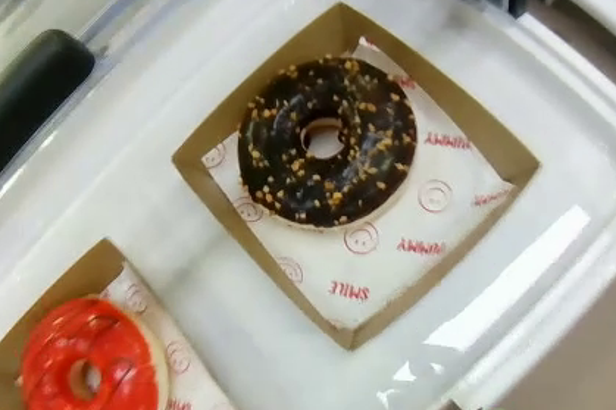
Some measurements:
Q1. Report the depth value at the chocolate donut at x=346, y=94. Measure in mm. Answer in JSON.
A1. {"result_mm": 256}

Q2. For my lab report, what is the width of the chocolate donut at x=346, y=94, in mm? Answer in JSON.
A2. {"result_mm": 91}

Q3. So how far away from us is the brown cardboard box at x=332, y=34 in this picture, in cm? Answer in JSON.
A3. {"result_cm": 27.7}

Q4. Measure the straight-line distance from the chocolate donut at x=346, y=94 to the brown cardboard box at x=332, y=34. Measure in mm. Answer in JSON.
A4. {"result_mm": 48}

